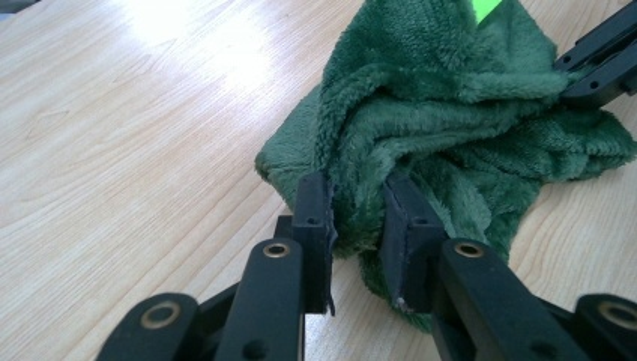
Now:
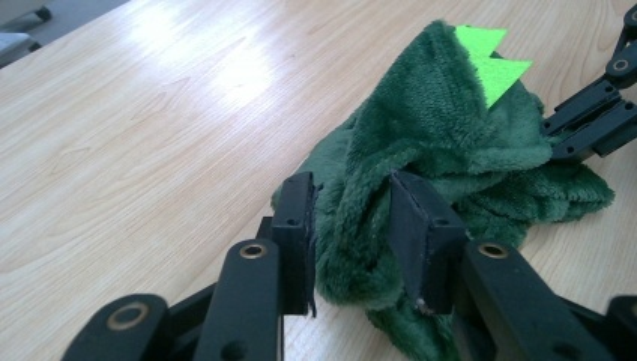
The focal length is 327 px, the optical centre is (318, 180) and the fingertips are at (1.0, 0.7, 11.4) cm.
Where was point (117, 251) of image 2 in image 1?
[95, 216]
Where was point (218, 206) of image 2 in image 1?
[204, 169]
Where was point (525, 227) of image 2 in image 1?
[537, 185]
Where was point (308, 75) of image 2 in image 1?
[303, 35]
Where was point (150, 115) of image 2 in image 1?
[134, 77]
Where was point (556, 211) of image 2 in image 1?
[573, 167]
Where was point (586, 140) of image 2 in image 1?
[614, 72]
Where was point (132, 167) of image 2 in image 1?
[113, 130]
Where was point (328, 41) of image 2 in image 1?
[324, 0]
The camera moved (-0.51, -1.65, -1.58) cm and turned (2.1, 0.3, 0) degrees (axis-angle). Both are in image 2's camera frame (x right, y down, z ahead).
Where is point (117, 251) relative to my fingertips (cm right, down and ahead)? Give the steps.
Same point in image 1: (95, 216)
Lens distortion: small
Corrected for the turn = (95, 216) rotated by (-2.1, -0.3, 0) degrees = (91, 228)
Shift in x = 91 − 117 = -26 px
Pixels from centre = 91 − 318 = -227 px
Depth = (focal length × move right − pixels from centre × move ahead) ÷ shift = (327 × (-0.51) − (-227) × (-1.58)) ÷ (-26) = (-166.77 − 358.66) ÷ (-26) = -525.43 ÷ (-26) = 20.2 cm
Right of the camera = (x − centre x) × depth ÷ focal length = (117 − 318) × 20.2 ÷ 327 = -12.4 cm
Down from the camera = (y − centre y) × depth ÷ focal length = (251 − 180) × 20.2 ÷ 327 = 4.4 cm
Offset = (right, down, depth) − fingertips = (-12.4, 4.4, 20.2) − (1.0, 0.7, 11.4) = (-13.4, 3.7, 8.8) cm
Between the fingers? no
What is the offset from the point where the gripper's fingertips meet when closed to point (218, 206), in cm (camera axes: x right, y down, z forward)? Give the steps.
Same point in image 1: (204, 169)
Lens distortion: small
Corrected for the turn = (204, 169) rotated by (-2.1, -0.3, 0) degrees = (202, 181)
Shift in y = 181 − 206 = -25 px
Pixels from centre = 181 − 180 = 1 px
Depth = (focal length × move down − pixels from centre × move ahead) ÷ shift = (327 × (-1.65) − 1 × (-1.58)) ÷ (-25) = (-539.55 − (-1.58)) ÷ (-25) = -537.97 ÷ (-25) = 21.5 cm
Right of the camera = (x − centre x) × depth ÷ focal length = (218 − 318) × 21.5 ÷ 327 = -6.6 cm
Down from the camera = (y − centre y) × depth ÷ focal length = (206 − 180) × 21.5 ÷ 327 = 1.7 cm
Offset = (right, down, depth) − fingertips = (-6.6, 1.7, 21.5) − (1.0, 0.7, 11.4) = (-7.6, 1.0, 10.1) cm
Between the fingers? no
